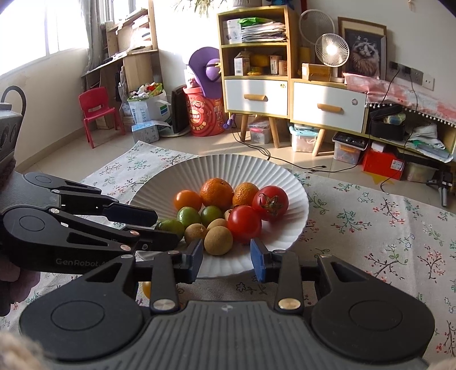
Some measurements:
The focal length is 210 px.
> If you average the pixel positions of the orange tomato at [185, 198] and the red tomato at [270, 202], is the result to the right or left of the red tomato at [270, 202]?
left
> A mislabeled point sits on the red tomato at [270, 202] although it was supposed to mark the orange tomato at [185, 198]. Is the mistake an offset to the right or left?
right
